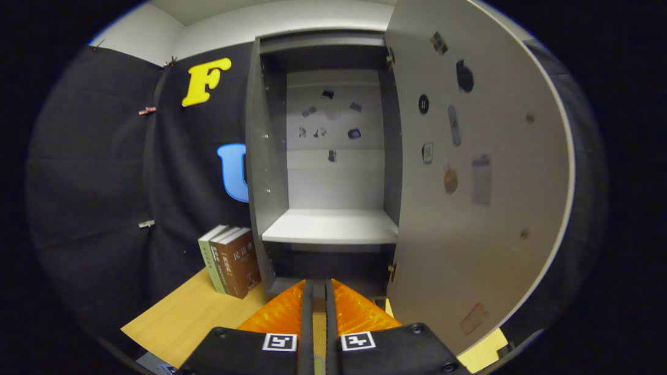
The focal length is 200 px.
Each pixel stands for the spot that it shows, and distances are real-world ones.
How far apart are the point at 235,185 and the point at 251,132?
51.7 centimetres

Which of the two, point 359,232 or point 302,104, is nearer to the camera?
point 359,232

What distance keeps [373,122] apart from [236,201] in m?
0.712

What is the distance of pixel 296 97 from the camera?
2.244ft

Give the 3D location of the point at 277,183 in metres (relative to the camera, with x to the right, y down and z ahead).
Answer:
(-0.173, -0.014, 0.610)

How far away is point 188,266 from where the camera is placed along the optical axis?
0.841 meters

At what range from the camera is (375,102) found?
2.196ft

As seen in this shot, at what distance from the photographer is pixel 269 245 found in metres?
0.537

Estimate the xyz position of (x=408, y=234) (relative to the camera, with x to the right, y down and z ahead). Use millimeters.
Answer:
(159, 112, 393)

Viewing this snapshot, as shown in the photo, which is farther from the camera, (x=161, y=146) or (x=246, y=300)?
(x=161, y=146)

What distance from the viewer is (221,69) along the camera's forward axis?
78.5cm

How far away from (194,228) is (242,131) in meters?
0.622

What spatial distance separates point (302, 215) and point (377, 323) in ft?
1.902

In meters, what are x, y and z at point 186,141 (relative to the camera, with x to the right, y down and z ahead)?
(-0.741, -0.281, 0.801)

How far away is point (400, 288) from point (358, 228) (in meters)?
0.215

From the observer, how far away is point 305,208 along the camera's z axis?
0.729 meters

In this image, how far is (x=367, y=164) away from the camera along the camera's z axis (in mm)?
708

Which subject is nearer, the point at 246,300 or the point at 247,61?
the point at 246,300

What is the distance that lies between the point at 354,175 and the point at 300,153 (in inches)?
8.59

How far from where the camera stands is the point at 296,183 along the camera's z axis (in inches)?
29.02

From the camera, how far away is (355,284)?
52.7cm
